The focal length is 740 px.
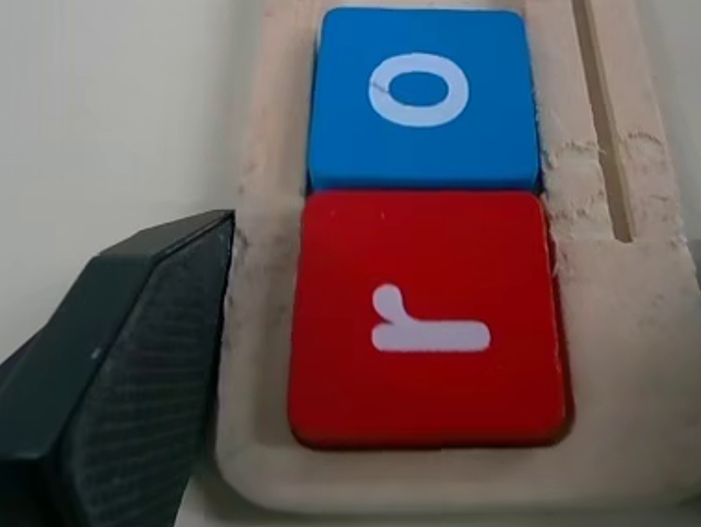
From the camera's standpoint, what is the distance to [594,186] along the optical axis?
0.097 meters

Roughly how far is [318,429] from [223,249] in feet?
0.086

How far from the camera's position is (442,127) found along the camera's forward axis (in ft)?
0.322

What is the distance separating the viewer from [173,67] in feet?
0.416

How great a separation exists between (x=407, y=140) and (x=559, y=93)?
0.026 metres

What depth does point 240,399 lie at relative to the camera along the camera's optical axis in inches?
3.42

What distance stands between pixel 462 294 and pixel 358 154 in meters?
0.024

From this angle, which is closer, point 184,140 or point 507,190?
point 507,190

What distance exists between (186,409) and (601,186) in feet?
0.196

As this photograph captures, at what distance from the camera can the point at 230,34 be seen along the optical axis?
130 mm

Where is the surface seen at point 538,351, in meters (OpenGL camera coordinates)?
(0.022, -0.010, -0.084)

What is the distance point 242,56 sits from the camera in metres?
0.128

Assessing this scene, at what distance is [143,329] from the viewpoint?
0.072m

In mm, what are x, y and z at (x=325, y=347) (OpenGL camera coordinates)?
(-3, -10, -86)

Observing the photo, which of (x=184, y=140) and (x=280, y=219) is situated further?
(x=184, y=140)

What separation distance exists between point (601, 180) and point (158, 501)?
0.067 meters

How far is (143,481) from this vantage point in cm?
7.4

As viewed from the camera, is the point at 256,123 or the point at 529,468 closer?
the point at 529,468

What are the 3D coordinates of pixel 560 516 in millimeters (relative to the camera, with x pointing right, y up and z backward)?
(26, -31, -90)

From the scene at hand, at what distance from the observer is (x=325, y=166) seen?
0.098 meters
